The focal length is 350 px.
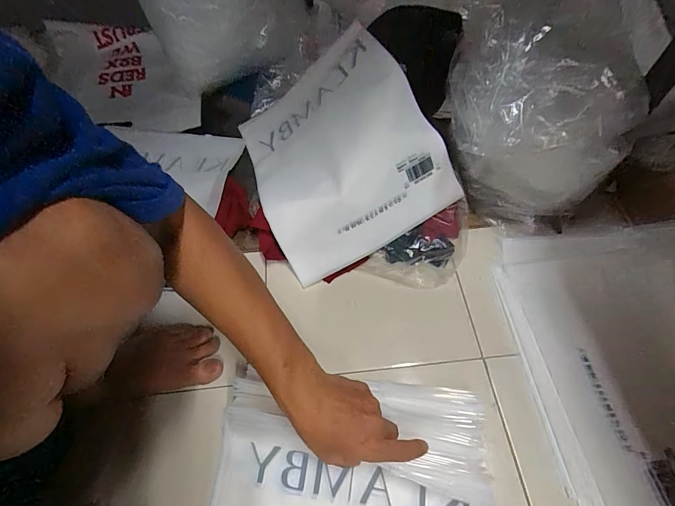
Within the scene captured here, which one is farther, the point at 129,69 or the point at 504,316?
the point at 129,69

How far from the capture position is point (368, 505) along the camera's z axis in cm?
40.1

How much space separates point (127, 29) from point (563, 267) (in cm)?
107.3

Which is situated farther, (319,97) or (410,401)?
(319,97)

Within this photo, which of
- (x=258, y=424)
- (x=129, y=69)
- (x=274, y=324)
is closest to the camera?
(x=274, y=324)

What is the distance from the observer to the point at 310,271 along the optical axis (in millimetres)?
554

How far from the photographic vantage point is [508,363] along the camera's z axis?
488mm

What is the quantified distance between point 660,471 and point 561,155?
389 millimetres

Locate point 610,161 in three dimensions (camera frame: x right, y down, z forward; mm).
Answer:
(345, -116, 454)

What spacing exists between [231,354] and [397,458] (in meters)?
0.272

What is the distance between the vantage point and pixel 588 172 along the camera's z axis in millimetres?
456

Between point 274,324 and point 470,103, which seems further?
point 470,103

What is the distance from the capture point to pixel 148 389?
472 millimetres

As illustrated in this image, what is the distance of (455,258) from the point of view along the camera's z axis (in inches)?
22.38

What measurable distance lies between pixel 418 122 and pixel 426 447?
43.5 cm

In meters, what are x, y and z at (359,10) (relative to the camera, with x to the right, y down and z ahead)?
(0.043, -0.475, 0.693)

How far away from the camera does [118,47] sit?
0.885 m

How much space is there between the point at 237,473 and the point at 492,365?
0.355m

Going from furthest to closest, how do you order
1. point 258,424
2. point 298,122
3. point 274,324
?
point 298,122 → point 258,424 → point 274,324

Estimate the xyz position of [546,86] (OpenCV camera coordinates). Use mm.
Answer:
(254, -203, 435)

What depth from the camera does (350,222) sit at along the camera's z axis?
53.8 centimetres

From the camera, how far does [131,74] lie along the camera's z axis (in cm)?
83.4

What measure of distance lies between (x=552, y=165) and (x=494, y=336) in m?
0.245
